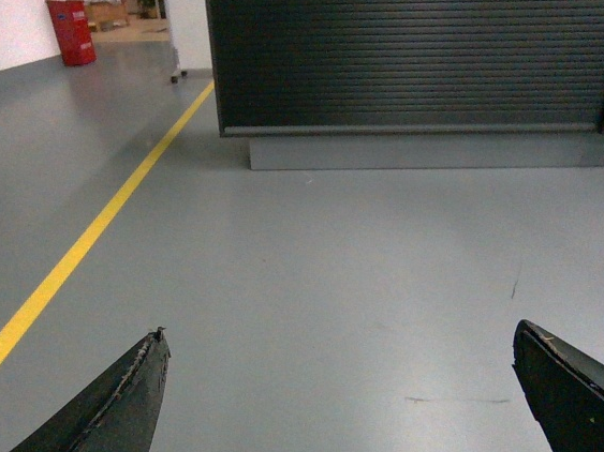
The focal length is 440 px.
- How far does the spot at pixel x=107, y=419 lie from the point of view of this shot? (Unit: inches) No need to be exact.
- 3 in
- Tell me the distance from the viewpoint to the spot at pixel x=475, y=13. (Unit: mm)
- 1327 mm
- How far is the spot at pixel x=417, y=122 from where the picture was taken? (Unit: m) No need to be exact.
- 1.48 m
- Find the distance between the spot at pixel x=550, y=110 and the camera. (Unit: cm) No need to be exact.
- 146 cm
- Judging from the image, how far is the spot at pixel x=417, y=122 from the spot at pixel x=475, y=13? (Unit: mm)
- 361 mm
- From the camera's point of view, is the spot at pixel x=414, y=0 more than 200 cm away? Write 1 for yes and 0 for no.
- 0
